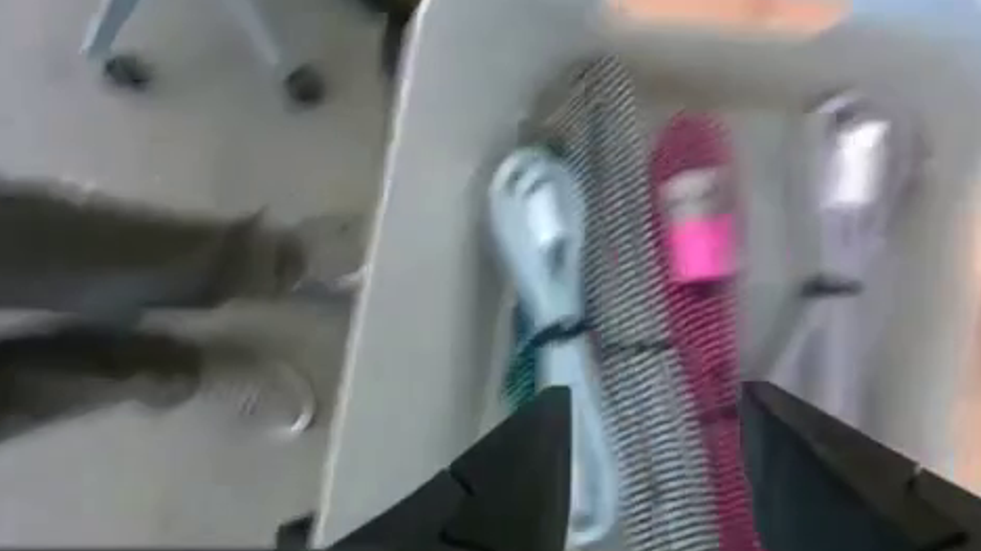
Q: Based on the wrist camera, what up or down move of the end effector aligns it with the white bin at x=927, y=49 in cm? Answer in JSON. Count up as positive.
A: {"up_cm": 5.4}
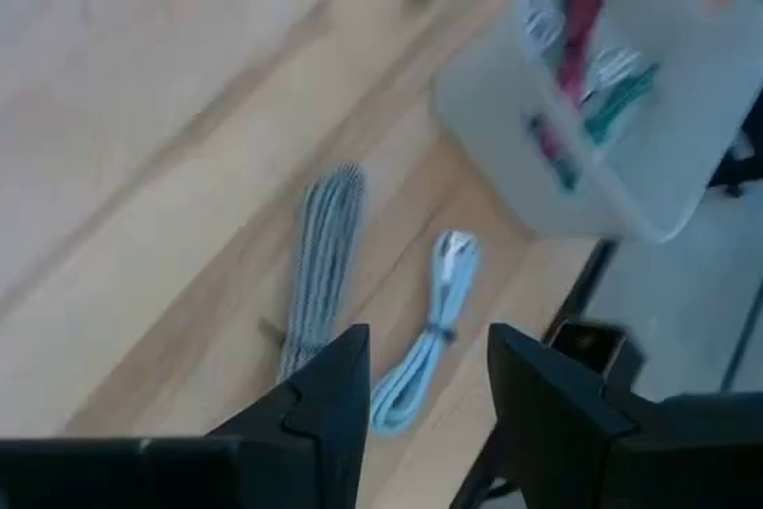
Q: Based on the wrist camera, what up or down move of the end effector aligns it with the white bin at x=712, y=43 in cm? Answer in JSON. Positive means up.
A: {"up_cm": 8.8}
